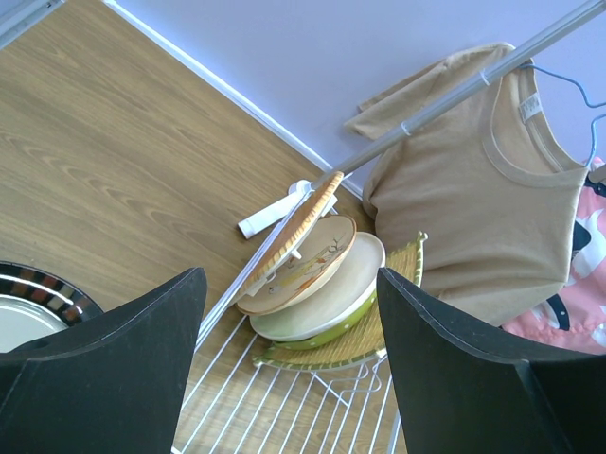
[INFO] fingertip-to-dark-rimmed silvery plate at x=41, y=305 lateral offset: 10.3 inches left
[INFO] L/R of the cream plate at x=352, y=284 w.r.t. gripper: right
[INFO] distance from fingertips to the tan plate at x=297, y=279: 12.3 inches
[INFO] gripper advance to level with the dark-rimmed silvery plate at x=41, y=305: 3.9 inches
[INFO] gripper approach distance the cream plate at x=352, y=284: 6.3 inches
